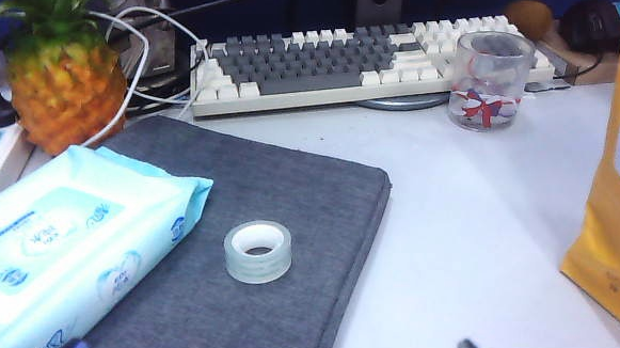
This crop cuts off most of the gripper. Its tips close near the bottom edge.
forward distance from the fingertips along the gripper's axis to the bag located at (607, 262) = 18.0cm
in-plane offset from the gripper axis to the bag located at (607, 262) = right: 19.7cm / down: 13.8cm
